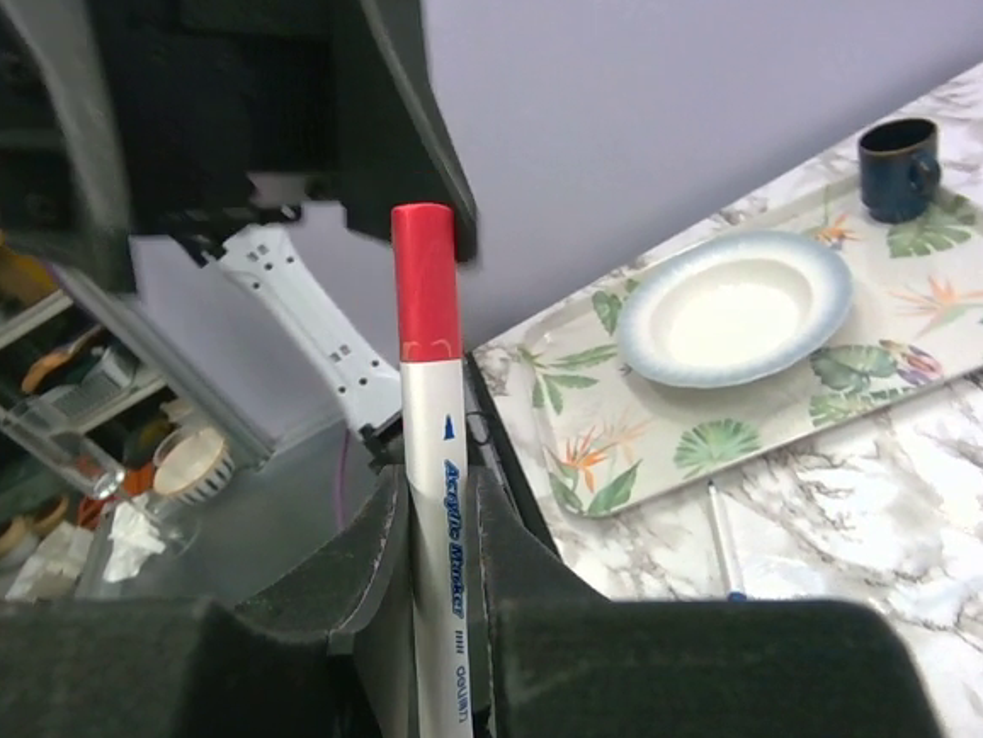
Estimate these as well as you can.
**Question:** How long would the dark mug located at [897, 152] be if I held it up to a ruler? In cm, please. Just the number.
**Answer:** 9.2

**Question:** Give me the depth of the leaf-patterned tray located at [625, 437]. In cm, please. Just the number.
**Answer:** 61.9

